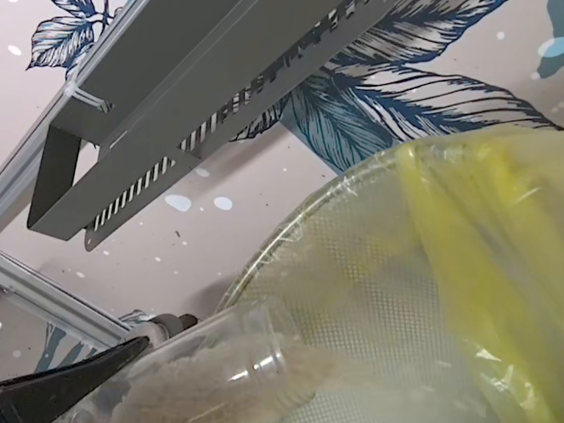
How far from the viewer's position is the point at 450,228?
315mm

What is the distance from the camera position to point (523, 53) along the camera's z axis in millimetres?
486

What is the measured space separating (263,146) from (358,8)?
318mm

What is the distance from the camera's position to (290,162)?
64.4cm

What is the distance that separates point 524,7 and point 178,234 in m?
0.50

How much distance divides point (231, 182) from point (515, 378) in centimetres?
40.6

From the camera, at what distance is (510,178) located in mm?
234

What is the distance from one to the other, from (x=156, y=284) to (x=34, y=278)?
0.21m

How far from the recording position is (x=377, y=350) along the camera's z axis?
39.9 cm

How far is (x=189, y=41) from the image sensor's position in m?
0.49

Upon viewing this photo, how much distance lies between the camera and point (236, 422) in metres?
0.27

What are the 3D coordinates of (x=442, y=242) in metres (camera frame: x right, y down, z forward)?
(0.091, 0.016, 0.324)

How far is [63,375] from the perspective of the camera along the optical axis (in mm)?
259

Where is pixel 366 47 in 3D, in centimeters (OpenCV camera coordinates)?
(7.7, -14.1, 51.7)

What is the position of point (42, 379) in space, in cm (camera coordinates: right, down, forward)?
(-10.3, 6.7, 25.1)

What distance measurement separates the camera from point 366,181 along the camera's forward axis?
0.33 metres

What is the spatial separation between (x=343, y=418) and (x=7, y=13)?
487mm
